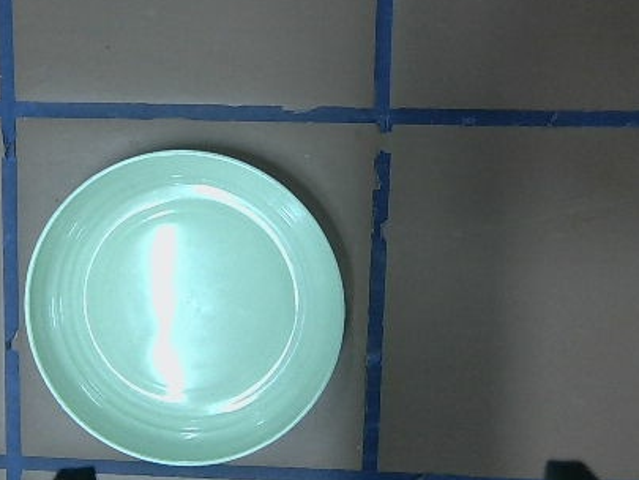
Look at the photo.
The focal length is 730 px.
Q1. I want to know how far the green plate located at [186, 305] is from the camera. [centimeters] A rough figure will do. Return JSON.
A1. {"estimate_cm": 48}

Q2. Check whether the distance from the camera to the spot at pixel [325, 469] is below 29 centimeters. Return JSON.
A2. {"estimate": false}

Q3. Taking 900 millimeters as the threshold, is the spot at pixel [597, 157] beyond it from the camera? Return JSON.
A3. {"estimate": false}

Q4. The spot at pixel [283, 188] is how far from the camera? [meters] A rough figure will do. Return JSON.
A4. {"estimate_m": 0.47}

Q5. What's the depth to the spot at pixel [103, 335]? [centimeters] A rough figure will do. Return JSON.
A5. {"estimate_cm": 48}

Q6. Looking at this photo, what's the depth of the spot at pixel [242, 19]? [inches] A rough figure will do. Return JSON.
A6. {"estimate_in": 18}

